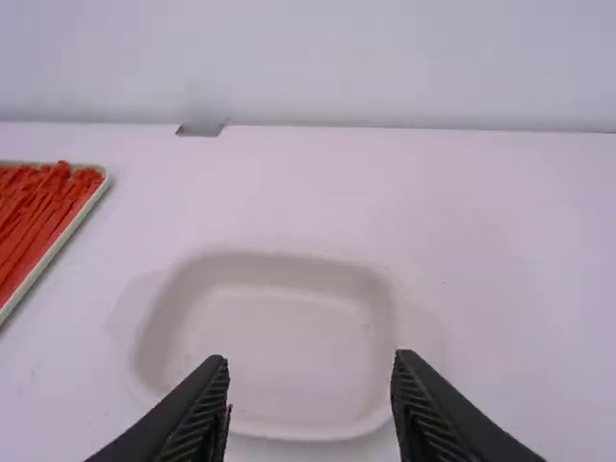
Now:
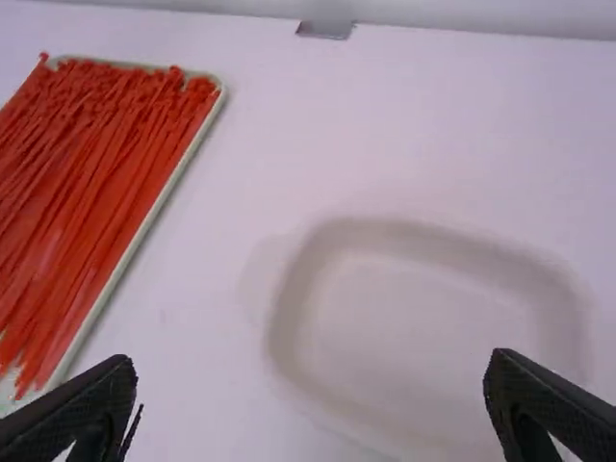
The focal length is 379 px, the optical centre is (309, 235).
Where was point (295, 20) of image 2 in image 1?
[175, 125]
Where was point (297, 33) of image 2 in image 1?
[177, 133]
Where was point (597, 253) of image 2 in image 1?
[412, 260]
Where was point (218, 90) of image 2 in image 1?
[103, 177]
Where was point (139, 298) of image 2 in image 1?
[7, 360]
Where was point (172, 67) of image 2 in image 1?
[60, 162]
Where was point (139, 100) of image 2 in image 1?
[23, 189]
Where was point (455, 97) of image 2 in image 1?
[303, 168]
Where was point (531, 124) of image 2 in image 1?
[359, 180]
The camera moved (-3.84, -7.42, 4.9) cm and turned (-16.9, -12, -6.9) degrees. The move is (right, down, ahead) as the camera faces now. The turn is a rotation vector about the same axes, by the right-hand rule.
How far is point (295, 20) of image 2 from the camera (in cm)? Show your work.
Same point in image 1: (175, 125)
Lens distortion: small
Without the rotation = (175, 125) rotated by (16.9, 12, 6.9) degrees = (269, -15)
Disparity in y = -15 − 20 = -35 px
Pixels from centre = -15 − 235 = -250 px
Depth = (focal length × move down − pixels from centre × move ahead) ÷ disparity = (379 × (-7.42) − (-250) × 4.9) ÷ (-35) = (-2812.18 − (-1225)) ÷ (-35) = -1587.18 ÷ (-35) = 45.3 cm
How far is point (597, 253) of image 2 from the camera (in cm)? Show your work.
Same point in image 1: (412, 260)
Lens distortion: small
Without the rotation = (412, 260) rotated by (16.9, 12, 6.9) degrees = (510, 163)
Disparity in y = 163 − 253 = -90 px
Pixels from centre = 163 − 235 = -72 px
Depth = (focal length × move down − pixels from centre × move ahead) ÷ disparity = (379 × (-7.42) − (-72) × 4.9) ÷ (-90) = (-2812.18 − (-352.8)) ÷ (-90) = -2459.38 ÷ (-90) = 27.3 cm
